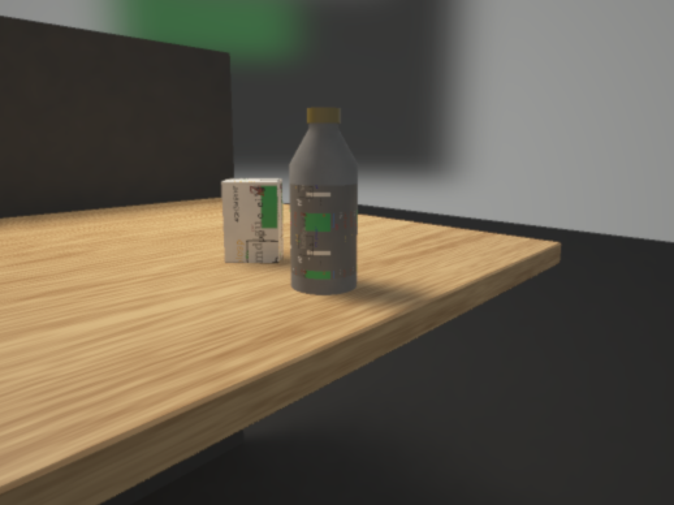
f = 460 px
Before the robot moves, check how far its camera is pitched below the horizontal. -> 13 deg.
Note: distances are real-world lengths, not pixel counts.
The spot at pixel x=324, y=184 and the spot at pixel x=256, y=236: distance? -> 0.151 m.
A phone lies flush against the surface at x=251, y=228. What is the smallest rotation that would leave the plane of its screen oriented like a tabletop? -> 90 deg.
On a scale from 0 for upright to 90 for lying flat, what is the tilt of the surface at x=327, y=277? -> 1 deg.
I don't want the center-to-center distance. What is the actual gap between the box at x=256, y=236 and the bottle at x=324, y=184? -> 0.063 m.
